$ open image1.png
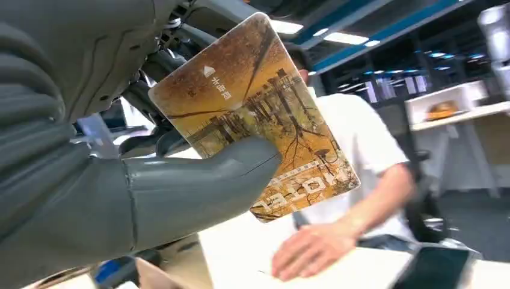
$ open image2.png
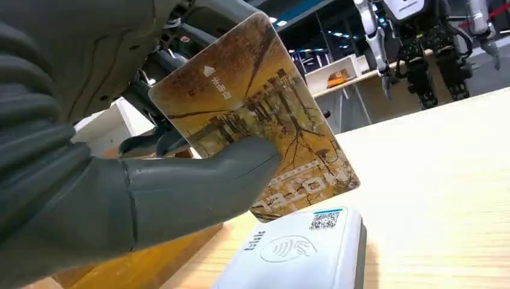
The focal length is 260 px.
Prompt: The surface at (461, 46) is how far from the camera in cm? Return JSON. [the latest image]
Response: {"answer_cm": 155.8}

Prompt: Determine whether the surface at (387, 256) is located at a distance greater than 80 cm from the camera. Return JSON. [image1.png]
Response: {"answer": false}

